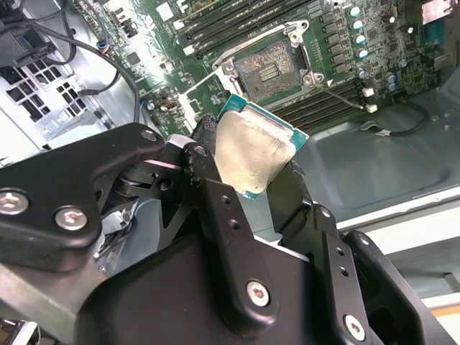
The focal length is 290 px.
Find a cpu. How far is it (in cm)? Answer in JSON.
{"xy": [256, 154], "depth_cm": 14.4}
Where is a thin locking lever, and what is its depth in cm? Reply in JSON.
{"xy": [350, 103], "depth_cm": 31.0}
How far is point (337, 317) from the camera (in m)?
0.066
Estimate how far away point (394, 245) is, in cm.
22.4
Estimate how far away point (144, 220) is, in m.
0.363
